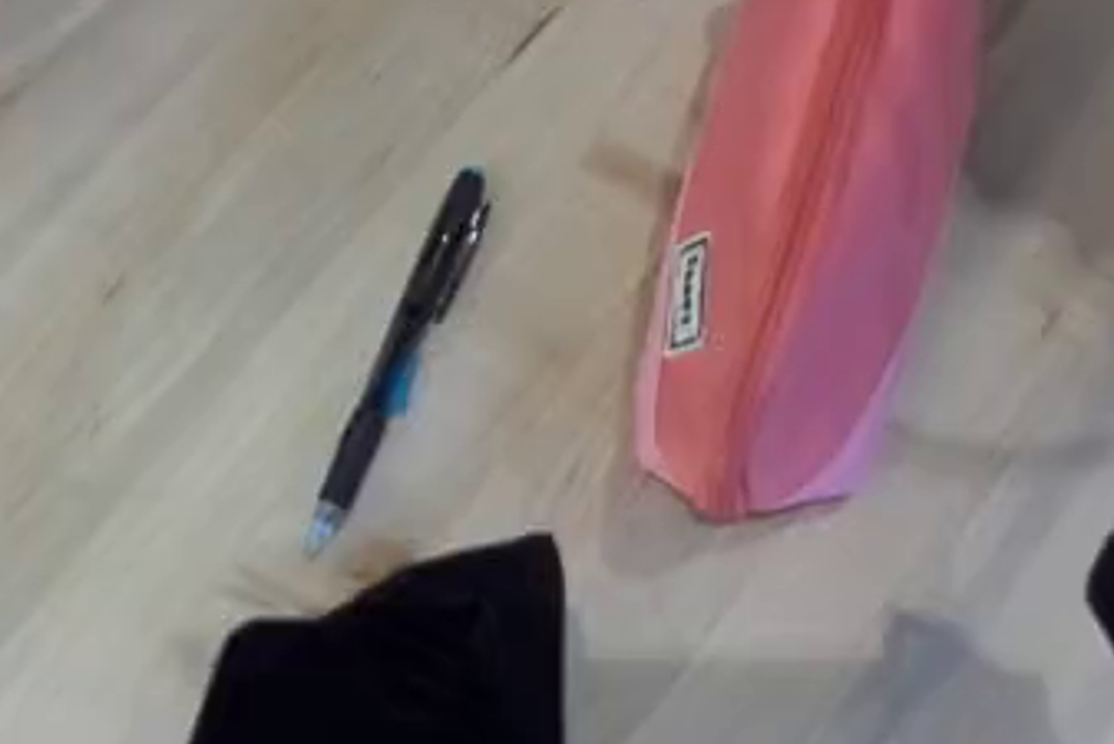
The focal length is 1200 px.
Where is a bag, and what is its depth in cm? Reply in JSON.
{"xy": [818, 186], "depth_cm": 32.9}
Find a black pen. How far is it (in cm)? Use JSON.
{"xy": [467, 209], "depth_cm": 42.0}
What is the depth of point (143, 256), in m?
0.429
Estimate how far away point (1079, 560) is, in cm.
39.3
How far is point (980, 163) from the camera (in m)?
0.426
